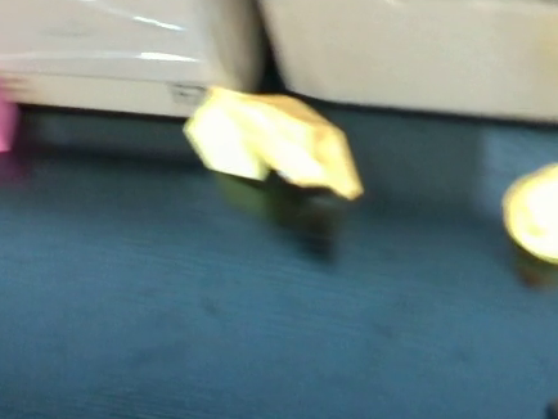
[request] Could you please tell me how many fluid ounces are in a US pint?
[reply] 16 US fluid ounces
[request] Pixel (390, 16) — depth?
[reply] Approx. 445mm
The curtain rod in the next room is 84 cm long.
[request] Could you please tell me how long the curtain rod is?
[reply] The curtain rod is 84 cm long.
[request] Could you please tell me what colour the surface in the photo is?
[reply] The surface is a dark blue.
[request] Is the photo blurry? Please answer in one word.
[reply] Yes
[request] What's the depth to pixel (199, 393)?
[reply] Approx. 414mm
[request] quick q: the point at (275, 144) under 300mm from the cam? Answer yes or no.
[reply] No
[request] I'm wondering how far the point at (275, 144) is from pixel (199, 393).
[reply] Approx. 153mm
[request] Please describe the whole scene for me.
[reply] A crumpled-looking yellow object sits near the top middle of a dark blue surface, with pale box-like objects behind it. Another yellow, rounded object is partly in view at the right edge, and a bit of something pink shows at the left edge. The picture is blurry, so fine details are hard to make out.
